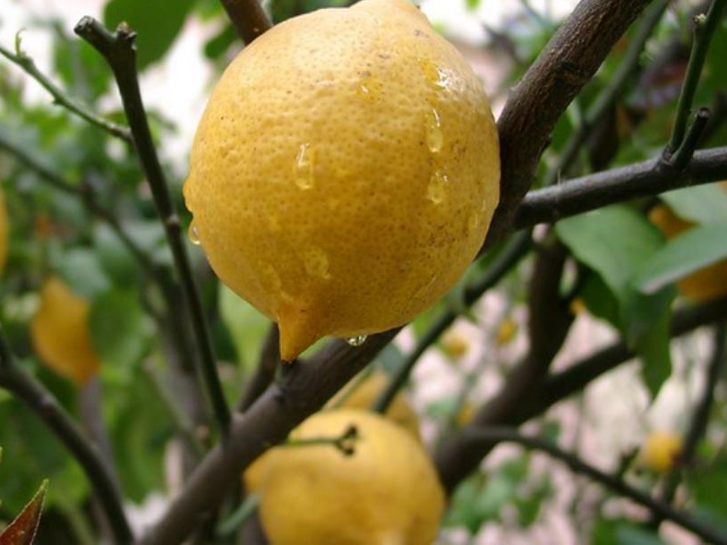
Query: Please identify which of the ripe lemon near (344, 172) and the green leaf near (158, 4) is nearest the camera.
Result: ripe lemon
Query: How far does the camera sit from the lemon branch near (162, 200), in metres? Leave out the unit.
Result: 0.415
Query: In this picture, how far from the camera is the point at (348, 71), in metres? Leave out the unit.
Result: 0.334
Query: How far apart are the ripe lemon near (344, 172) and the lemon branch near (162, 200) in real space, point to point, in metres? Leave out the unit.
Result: 0.098
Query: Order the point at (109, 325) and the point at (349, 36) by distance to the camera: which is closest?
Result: point at (349, 36)
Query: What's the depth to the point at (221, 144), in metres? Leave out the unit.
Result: 0.341
